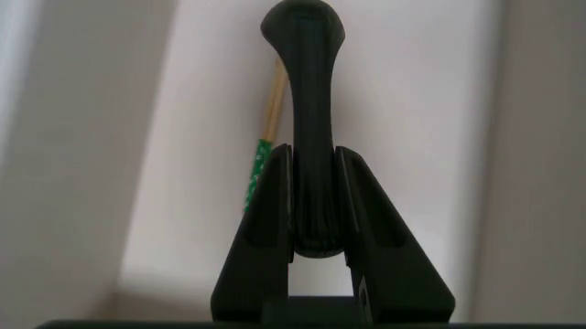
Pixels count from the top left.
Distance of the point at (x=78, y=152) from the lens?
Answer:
roughly 8.6 in
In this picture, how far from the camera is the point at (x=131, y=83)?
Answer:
roughly 10.3 in
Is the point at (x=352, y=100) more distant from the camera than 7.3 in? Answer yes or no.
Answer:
yes
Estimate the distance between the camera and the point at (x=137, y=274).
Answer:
roughly 12.0 in
